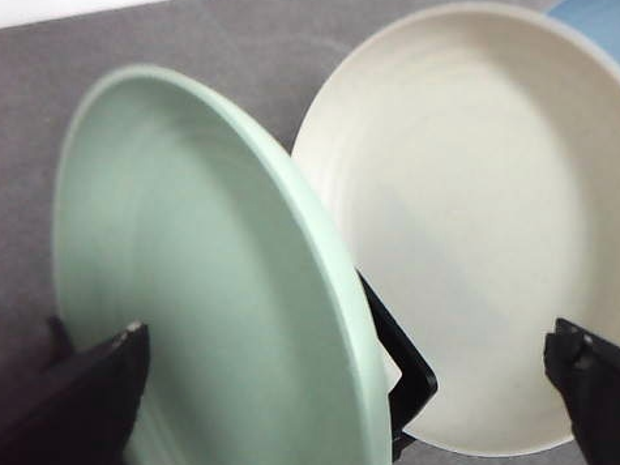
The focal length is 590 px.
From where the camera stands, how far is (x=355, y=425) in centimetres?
15.5

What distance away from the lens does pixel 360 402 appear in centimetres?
15.0

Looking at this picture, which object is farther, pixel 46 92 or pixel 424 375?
pixel 46 92

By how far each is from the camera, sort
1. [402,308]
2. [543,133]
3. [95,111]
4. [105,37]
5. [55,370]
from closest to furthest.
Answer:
[55,370], [95,111], [543,133], [402,308], [105,37]

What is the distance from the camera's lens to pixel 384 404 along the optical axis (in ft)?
0.50

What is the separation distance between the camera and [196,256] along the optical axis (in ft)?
0.77

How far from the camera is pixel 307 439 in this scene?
0.20m

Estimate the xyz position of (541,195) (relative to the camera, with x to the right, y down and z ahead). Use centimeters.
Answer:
(10.5, -1.7, 26.4)

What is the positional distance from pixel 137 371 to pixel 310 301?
0.218ft

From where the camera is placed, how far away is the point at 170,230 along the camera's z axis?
0.24m

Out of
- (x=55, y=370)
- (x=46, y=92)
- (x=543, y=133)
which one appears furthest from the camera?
(x=46, y=92)

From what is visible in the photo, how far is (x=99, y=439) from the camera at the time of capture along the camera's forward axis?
0.11 m

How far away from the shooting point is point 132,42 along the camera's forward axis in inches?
19.41

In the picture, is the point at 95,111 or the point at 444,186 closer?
the point at 95,111

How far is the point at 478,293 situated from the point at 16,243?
26.9 cm

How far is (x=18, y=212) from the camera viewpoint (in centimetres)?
38.1

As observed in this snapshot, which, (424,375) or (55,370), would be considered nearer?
(55,370)

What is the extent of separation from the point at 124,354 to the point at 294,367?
0.290 feet

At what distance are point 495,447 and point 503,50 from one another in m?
0.18

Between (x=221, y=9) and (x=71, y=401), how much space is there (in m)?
0.49

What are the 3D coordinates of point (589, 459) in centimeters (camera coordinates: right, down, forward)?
(5.6, 4.5, 11.6)

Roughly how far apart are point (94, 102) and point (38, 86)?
24.7 centimetres

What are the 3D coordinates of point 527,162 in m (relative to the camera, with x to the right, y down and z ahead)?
(0.101, -0.032, 0.269)
